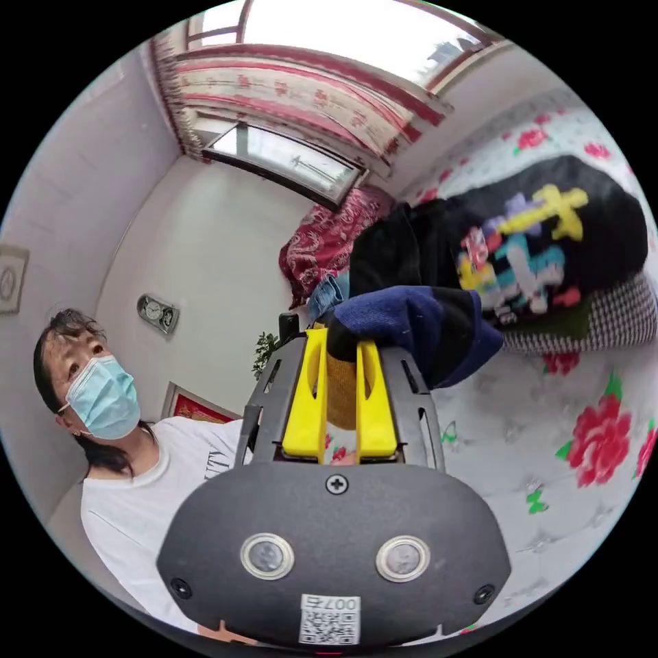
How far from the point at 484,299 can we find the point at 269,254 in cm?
169.6

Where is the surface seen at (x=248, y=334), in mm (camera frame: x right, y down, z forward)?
(-729, -10, 1638)

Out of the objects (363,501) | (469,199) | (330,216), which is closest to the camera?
(363,501)

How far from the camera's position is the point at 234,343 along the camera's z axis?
1.608m

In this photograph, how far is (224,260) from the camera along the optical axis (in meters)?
1.476

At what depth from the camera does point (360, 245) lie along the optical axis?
0.571 meters

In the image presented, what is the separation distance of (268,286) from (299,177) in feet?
3.180

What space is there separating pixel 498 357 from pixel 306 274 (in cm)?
129.7

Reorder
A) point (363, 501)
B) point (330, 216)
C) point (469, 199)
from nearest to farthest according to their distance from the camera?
point (363, 501) < point (469, 199) < point (330, 216)

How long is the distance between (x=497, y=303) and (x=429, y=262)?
6.87 inches

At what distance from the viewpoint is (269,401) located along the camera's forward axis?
7.4 centimetres

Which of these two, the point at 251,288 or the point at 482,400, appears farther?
the point at 251,288

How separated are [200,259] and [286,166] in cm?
108.8

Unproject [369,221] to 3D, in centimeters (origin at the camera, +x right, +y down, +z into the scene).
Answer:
(31.6, -88.3, 132.6)

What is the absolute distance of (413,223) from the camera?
0.376 metres

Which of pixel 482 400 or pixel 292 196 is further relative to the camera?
pixel 292 196

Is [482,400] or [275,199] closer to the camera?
[482,400]

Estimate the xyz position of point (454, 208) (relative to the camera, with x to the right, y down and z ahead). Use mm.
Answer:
(278, -279, 315)

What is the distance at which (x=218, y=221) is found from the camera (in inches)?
54.70

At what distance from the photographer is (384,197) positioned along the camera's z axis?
1.342 metres

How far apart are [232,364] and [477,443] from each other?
180.2cm

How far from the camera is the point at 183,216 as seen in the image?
1.275m

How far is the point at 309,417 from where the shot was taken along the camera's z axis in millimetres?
69
